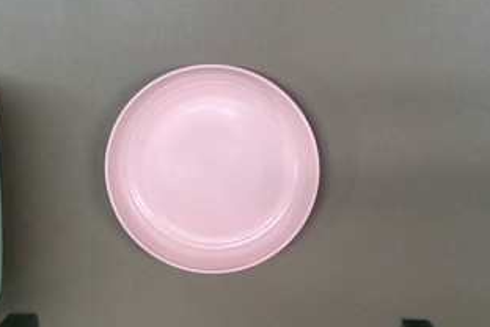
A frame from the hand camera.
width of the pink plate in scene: 7.8 inches
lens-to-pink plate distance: 22.8 inches
